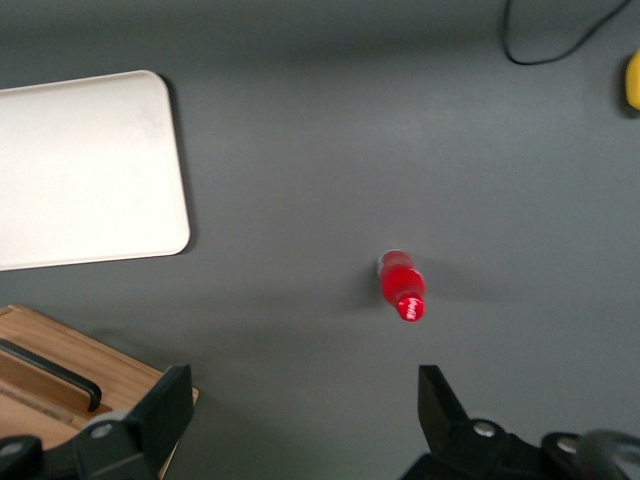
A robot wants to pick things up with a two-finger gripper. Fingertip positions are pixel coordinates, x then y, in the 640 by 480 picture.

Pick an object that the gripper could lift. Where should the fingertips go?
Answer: [[374, 302], [441, 295]]

